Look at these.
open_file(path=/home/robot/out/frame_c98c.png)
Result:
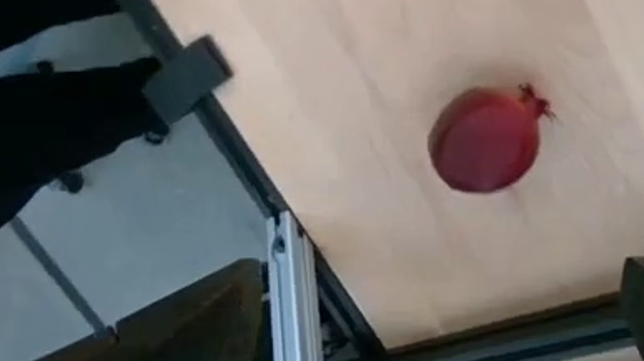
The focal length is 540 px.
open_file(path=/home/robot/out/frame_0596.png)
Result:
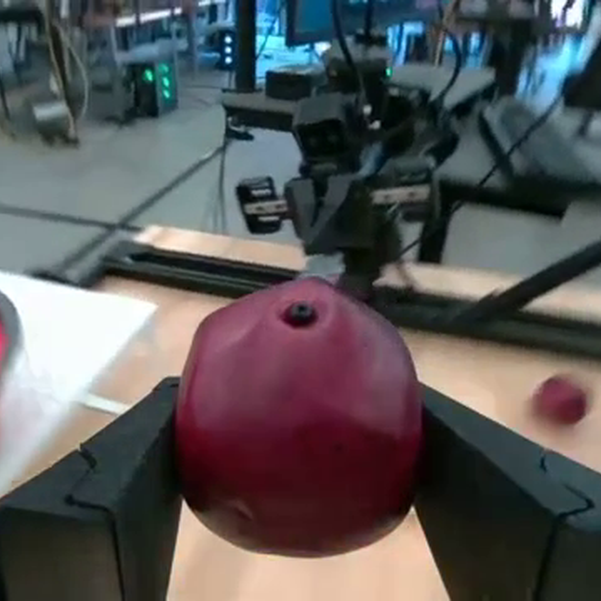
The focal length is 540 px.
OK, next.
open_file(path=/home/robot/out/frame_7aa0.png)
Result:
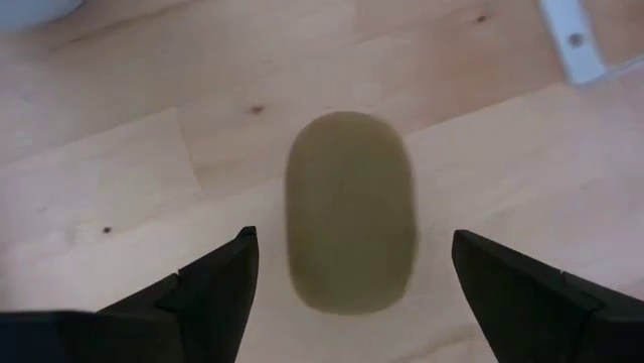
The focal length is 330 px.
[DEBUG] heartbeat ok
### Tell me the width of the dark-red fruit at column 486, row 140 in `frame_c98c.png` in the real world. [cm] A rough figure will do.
4 centimetres

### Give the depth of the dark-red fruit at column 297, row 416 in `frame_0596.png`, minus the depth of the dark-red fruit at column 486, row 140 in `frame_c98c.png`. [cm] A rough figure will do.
-13 centimetres

